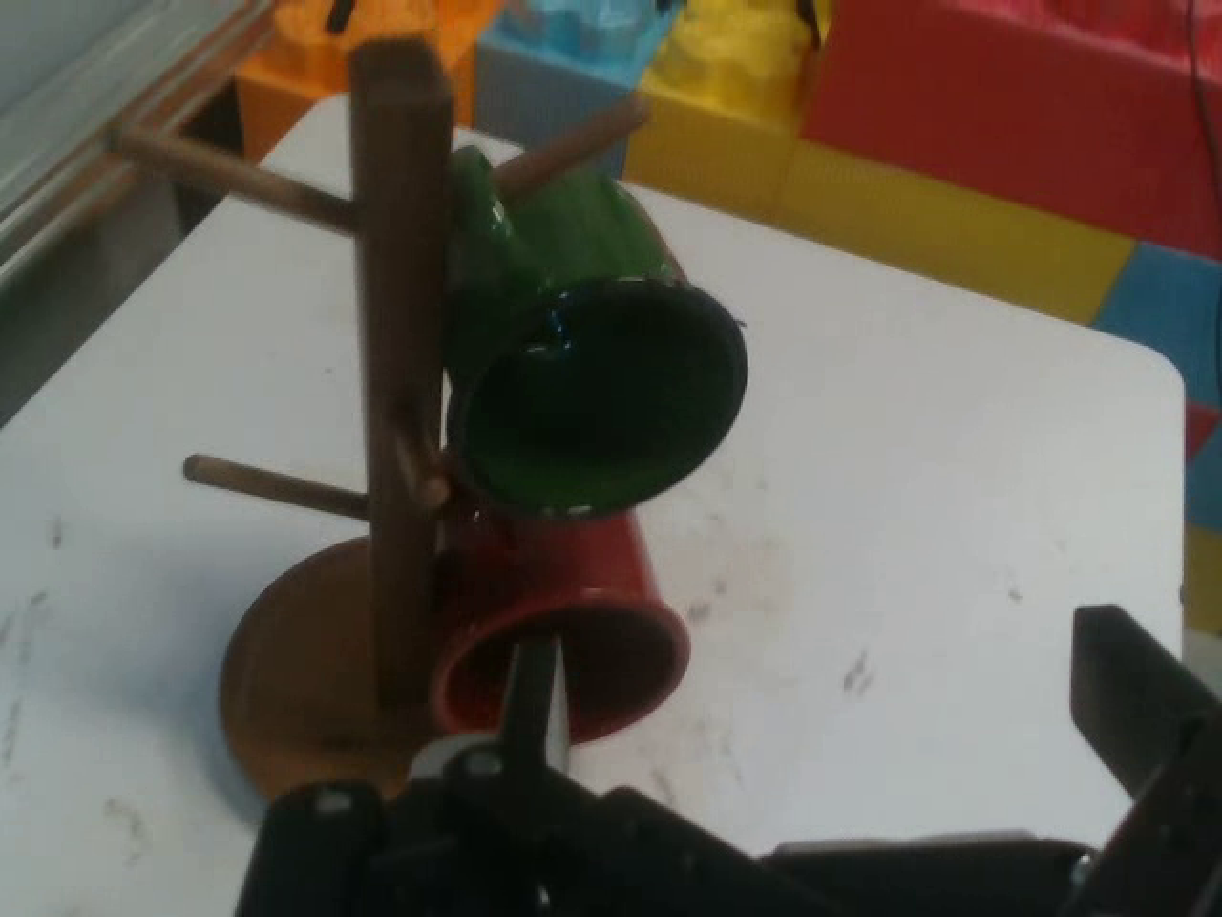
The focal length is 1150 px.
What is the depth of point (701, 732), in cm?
54.7
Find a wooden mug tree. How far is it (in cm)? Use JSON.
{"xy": [329, 660], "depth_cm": 52.3}
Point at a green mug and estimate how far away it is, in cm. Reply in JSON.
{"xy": [596, 371], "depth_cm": 39.4}
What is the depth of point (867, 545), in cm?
63.1
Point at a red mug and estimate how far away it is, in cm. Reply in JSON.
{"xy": [516, 577], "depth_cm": 42.1}
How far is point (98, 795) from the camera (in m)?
0.49
